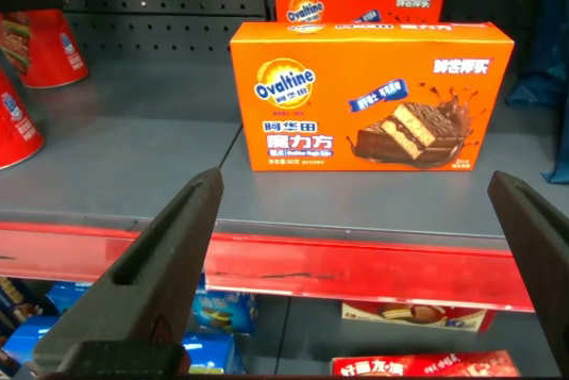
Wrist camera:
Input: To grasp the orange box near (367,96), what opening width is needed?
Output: 10.9 centimetres.
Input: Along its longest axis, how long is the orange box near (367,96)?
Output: 18.6 centimetres.
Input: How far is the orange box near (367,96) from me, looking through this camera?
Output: 24.5 centimetres.
